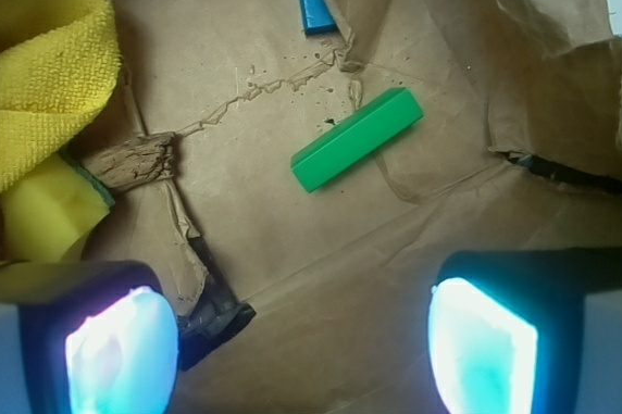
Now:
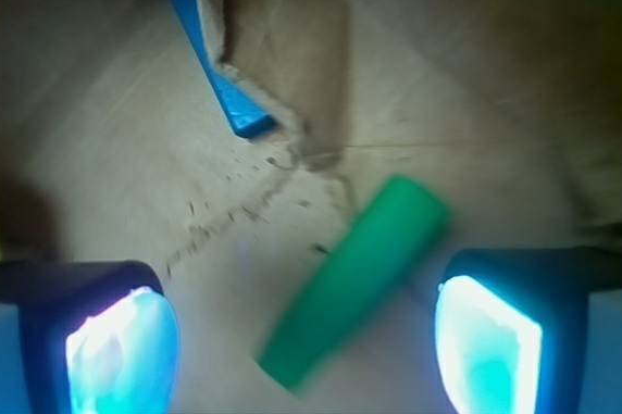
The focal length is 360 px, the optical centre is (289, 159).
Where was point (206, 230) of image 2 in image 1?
[259, 88]
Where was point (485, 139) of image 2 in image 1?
[450, 86]
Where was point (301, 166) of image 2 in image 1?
[336, 66]
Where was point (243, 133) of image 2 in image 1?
[308, 31]
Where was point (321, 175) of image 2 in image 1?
[347, 75]
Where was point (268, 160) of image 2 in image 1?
[315, 54]
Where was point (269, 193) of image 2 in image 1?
[310, 77]
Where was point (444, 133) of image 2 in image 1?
[428, 74]
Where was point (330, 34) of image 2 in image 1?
out of view
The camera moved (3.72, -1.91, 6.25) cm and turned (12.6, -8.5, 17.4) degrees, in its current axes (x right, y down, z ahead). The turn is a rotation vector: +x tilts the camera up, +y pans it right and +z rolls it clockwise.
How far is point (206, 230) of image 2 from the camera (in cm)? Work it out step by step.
Match in image 1: (259, 88)
Lens distortion: small
Without the rotation = (259, 88) rotated by (-12.6, 8.5, -17.4) degrees = (304, 171)
Parallax in x = 304 - 206 = 98 px
Pixels from centre = 304 - 289 = 15 px
Depth = (focal length * move right - pixels from centre * move ahead) / parallax = (360 * 3.72 - 15 * 6.25) / 98 = (1339.2 - 93.75) / 98 = 1245.45 / 98 = 12.7 cm
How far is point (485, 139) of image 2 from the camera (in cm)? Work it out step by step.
Match in image 1: (450, 86)
Lens distortion: small
Without the rotation = (450, 86) rotated by (-12.6, 8.5, -17.4) degrees = (492, 108)
Parallax in y = 108 - 139 = -31 px
Pixels from centre = 108 - 159 = -51 px
Depth = (focal length * move down - pixels from centre * move ahead) / parallax = (360 * (-1.91) - (-51) * 6.25) / (-31) = (-687.6 - (-318.75)) / (-31) = -368.85 / (-31) = 11.9 cm
